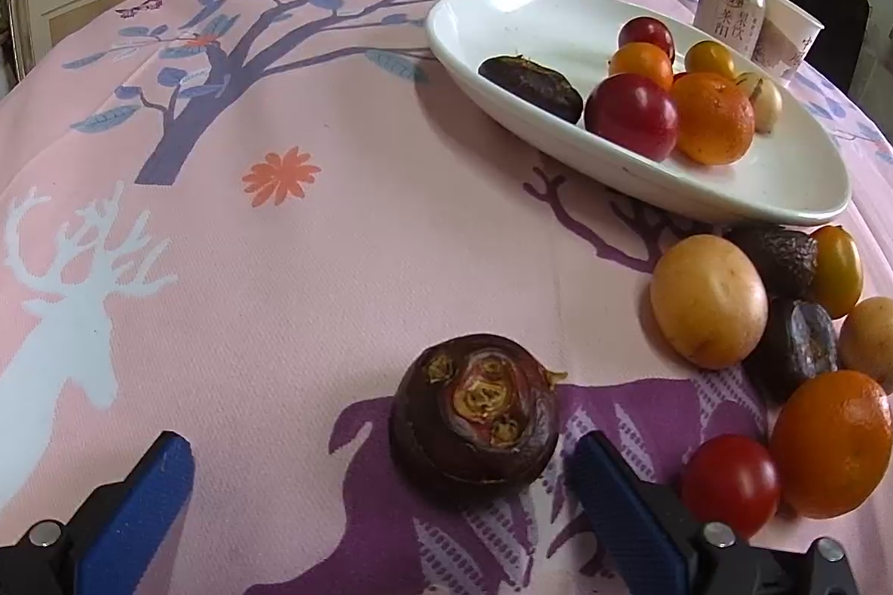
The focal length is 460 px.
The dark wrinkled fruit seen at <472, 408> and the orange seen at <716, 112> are 0.177 m apart.
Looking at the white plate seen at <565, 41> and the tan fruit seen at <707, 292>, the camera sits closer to the tan fruit.
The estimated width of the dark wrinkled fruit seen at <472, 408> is 0.040 m.
